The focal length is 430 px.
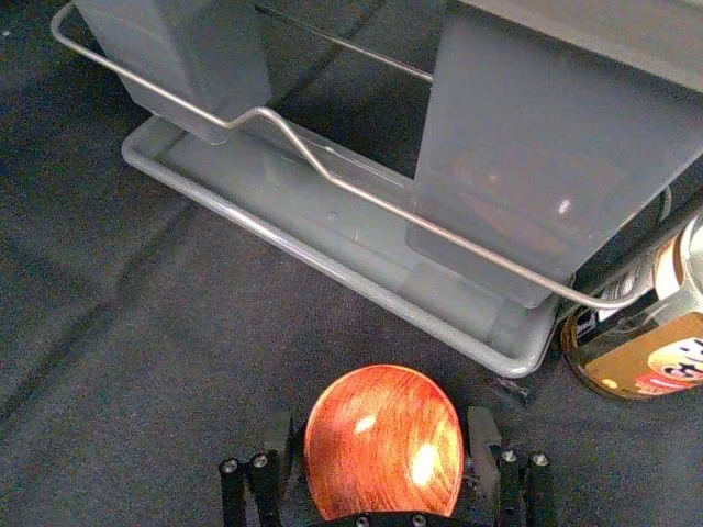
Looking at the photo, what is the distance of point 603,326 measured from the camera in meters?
0.161

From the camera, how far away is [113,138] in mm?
257

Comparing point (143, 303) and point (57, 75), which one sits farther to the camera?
point (57, 75)

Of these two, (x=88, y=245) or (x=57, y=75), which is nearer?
(x=88, y=245)

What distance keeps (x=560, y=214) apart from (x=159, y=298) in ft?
0.593

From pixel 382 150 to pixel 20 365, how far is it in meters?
0.216

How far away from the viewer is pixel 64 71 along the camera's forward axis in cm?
28.4

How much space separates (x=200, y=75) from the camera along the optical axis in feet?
0.546

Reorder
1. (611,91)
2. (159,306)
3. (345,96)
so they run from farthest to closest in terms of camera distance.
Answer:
(345,96) > (159,306) > (611,91)

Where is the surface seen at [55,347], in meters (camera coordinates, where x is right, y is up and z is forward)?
(-0.139, -0.039, 0.202)

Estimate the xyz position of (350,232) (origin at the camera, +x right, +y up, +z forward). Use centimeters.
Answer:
(0.0, 1.7, 22.1)

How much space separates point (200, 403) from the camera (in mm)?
192

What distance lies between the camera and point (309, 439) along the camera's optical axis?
0.537ft

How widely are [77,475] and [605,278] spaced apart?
9.02 inches

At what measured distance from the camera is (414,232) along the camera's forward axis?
6.48 inches

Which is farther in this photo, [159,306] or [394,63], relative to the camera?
[159,306]

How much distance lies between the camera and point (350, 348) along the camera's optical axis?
0.660 ft

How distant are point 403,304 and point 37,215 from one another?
0.664 ft

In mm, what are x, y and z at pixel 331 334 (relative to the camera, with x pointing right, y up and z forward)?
(-9, -33, 204)

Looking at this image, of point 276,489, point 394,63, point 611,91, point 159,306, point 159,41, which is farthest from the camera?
point 159,306

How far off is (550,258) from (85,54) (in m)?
0.190

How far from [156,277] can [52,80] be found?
0.172 m

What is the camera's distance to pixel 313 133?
242 mm
